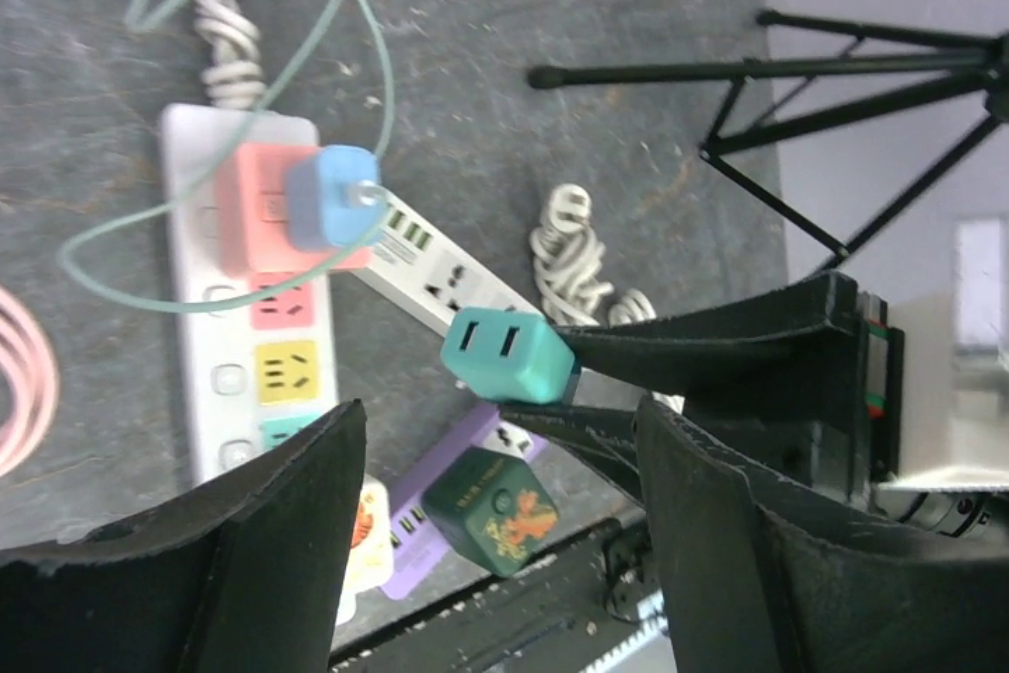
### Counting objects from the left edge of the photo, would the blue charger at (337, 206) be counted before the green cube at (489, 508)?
yes

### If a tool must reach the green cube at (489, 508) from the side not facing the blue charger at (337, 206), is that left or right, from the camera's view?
right

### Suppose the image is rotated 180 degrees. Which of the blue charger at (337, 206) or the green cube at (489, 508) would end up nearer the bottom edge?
the blue charger

